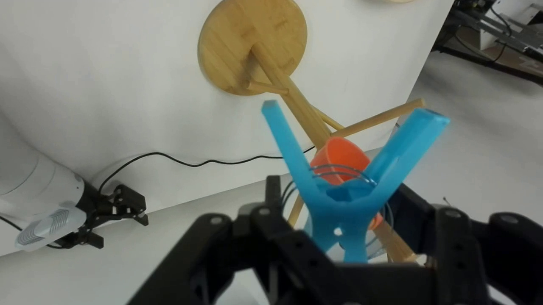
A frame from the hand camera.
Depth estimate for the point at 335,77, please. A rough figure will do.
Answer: About 56 centimeters.
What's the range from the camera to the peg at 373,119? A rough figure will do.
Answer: It's roughly 29 centimeters from the lens.
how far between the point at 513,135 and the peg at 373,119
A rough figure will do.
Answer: Around 95 centimeters, point to point.
